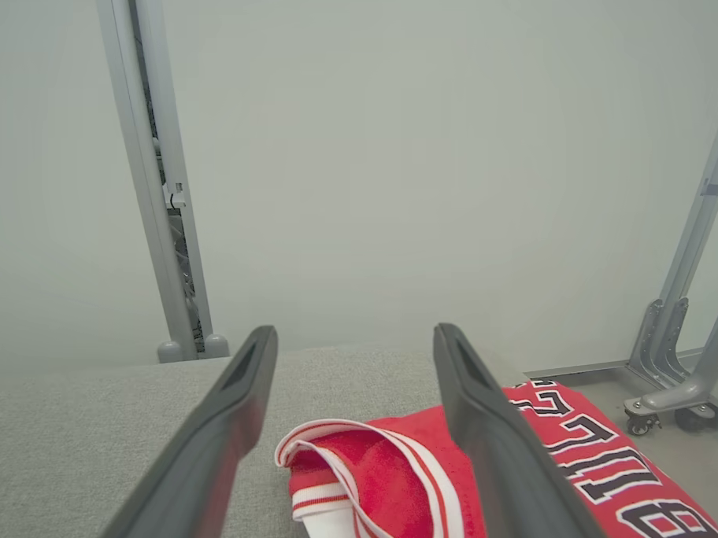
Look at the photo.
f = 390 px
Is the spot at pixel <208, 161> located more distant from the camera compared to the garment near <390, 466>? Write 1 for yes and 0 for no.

1

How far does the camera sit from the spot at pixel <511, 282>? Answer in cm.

75.9

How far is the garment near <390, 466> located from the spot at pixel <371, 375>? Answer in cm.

16.8

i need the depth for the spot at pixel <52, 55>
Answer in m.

0.508

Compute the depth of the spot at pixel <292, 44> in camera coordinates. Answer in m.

0.567

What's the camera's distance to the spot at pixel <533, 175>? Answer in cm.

69.6

